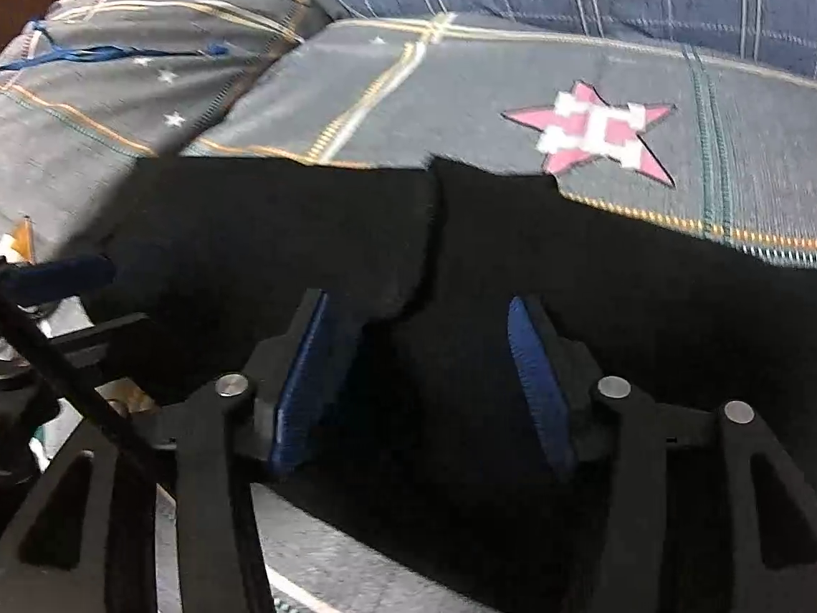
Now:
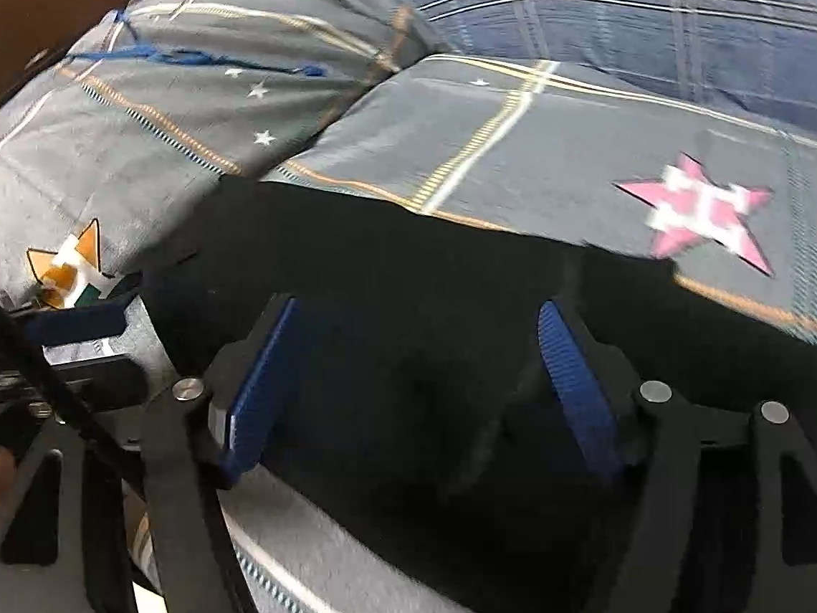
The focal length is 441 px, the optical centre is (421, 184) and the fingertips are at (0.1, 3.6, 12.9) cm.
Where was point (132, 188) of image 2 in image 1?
[57, 183]
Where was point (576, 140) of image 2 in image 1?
[467, 81]
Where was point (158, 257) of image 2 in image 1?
[88, 244]
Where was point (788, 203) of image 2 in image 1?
[694, 119]
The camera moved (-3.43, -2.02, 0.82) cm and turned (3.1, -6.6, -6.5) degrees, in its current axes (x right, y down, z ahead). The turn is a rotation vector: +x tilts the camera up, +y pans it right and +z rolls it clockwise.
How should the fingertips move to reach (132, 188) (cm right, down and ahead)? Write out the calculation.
Same point in image 1: (57, 183)
Lens distortion: too large to triangulate
Depth ≈ 28.0 cm
Right of the camera ≈ -21.8 cm
Down from the camera ≈ 0.3 cm
Offset = (right, down, depth) - fingertips = (-21.8, 0.3, 28.0) - (0.1, 3.6, 12.9) = (-21.9, -3.3, 15.1) cm
Between the fingers? no
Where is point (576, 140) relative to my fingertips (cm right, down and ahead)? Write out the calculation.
Same point in image 1: (467, 81)
Lens distortion: too large to triangulate
Depth ≈ 30.2 cm
Right of the camera ≈ 11.1 cm
Down from the camera ≈ -3.1 cm
Offset = (right, down, depth) - fingertips = (11.1, -3.1, 30.2) - (0.1, 3.6, 12.9) = (11.0, -6.7, 17.3) cm
Between the fingers? no
